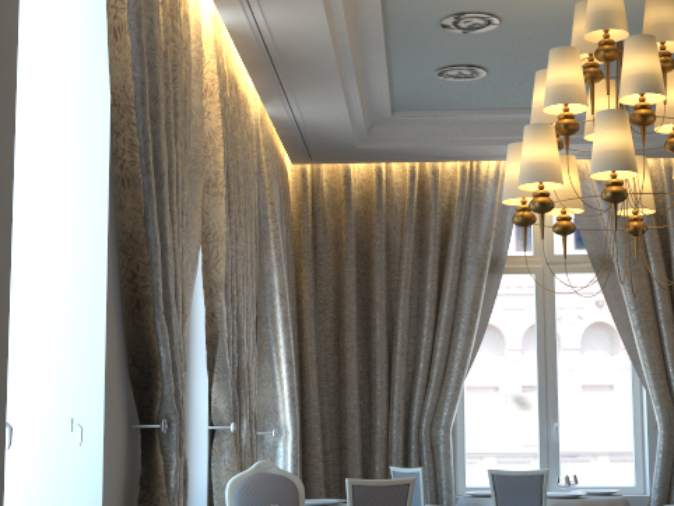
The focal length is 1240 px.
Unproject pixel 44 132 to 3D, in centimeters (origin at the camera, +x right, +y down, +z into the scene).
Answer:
(-141, -58, 599)

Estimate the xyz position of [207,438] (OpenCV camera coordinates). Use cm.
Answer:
(-89, 128, 856)

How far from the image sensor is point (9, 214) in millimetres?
4486

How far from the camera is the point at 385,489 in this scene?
26.1 feet

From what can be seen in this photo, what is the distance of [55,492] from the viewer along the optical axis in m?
5.74

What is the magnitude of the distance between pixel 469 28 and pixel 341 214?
12.0 ft

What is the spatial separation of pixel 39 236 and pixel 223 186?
7.84 feet

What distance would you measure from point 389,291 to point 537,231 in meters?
1.66

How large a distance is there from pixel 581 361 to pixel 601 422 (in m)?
0.97

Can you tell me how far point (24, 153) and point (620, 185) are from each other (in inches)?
122

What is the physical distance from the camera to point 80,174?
5950 millimetres

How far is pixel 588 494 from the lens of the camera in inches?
426

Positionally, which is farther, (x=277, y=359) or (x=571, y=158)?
(x=277, y=359)

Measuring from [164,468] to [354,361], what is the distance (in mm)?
5889

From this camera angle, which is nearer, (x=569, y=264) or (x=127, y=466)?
(x=127, y=466)

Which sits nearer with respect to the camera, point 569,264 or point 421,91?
point 421,91

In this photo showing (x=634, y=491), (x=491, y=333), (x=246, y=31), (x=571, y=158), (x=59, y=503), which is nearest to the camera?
(x=59, y=503)

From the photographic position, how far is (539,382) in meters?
12.4

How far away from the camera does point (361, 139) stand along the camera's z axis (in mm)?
11597

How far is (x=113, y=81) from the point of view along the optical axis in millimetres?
5952

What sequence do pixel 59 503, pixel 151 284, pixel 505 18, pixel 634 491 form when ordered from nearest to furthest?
1. pixel 59 503
2. pixel 151 284
3. pixel 505 18
4. pixel 634 491

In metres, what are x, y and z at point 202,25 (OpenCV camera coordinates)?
(-0.89, -1.51, 8.25)

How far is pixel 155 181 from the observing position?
20.4 feet
